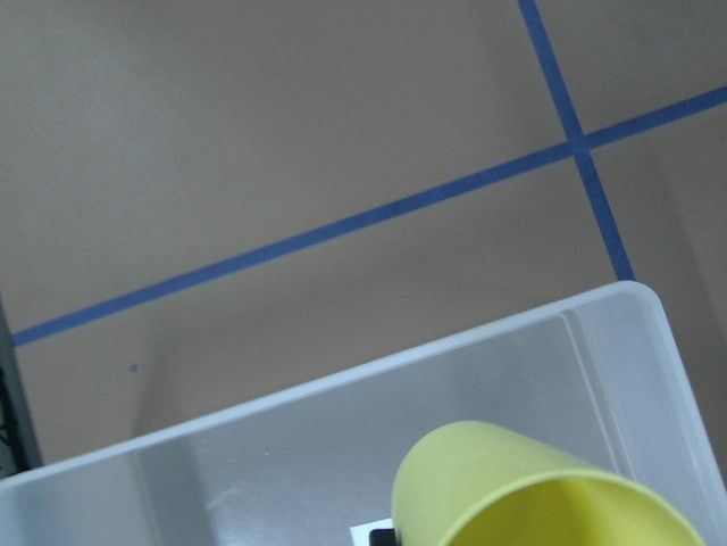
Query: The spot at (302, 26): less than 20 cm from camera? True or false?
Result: false
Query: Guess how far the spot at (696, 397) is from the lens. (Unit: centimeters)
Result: Looks like 31.3 cm.
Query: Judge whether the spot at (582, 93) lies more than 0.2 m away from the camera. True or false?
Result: true
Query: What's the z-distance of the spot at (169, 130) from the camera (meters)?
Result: Around 0.361 m.
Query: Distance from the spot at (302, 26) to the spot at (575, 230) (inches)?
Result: I get 8.7 in.
